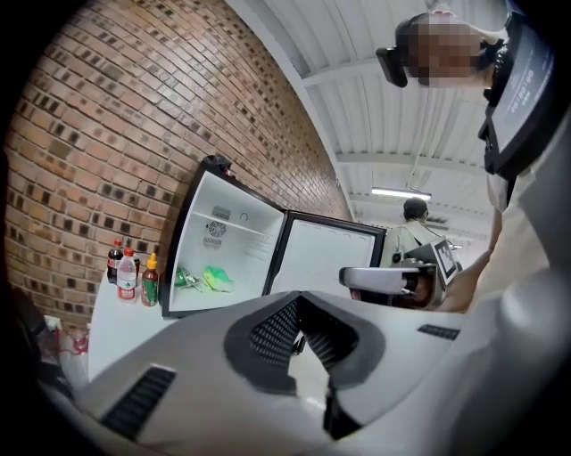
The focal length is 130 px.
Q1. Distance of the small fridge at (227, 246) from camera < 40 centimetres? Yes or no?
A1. No

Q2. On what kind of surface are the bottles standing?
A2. A plain white surface

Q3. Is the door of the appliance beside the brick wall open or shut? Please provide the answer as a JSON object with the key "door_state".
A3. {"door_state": "open"}

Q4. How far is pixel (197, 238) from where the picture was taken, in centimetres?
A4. 48.8

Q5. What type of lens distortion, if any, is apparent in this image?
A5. Strong fisheye distortion

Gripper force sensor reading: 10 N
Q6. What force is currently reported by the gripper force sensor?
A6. The gripper force sensor reports a force of 10 N.

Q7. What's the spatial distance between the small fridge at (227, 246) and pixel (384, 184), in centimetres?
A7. 328.2

